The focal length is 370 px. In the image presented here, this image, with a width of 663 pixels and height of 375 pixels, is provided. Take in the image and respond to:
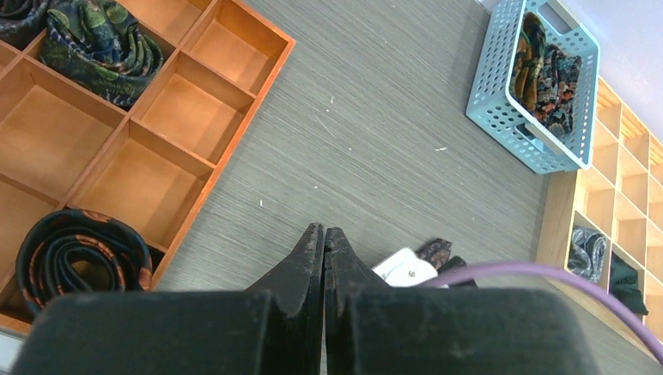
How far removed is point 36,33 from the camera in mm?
286

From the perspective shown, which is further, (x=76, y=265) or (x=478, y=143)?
(x=478, y=143)

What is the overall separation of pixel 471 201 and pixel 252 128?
34.1 cm

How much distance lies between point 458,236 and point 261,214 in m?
0.289

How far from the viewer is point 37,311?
0.763 feet

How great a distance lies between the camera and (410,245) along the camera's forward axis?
48.2 cm

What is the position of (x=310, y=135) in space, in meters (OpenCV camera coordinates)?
(-0.025, -0.063, 0.446)

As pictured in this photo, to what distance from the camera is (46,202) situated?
30.1cm

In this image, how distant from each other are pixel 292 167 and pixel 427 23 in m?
0.355

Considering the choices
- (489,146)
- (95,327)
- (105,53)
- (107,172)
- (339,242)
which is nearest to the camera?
(95,327)

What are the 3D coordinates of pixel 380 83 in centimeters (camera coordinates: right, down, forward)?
(6.9, -14.4, 51.8)

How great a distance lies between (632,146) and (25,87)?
1036 millimetres

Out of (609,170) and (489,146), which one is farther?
(609,170)

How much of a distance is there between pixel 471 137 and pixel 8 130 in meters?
0.567

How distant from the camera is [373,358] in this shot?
31 millimetres

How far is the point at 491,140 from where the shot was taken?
1.998 feet

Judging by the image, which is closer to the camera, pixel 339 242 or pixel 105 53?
pixel 339 242

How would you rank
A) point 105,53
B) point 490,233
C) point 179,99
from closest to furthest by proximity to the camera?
point 105,53 → point 179,99 → point 490,233

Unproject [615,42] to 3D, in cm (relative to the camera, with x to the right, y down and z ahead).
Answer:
(53.0, -27.1, 69.2)

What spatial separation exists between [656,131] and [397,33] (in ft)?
2.264

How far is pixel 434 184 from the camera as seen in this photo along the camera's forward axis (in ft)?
1.726

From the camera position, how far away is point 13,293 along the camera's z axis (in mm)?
257

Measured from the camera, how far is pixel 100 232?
266mm
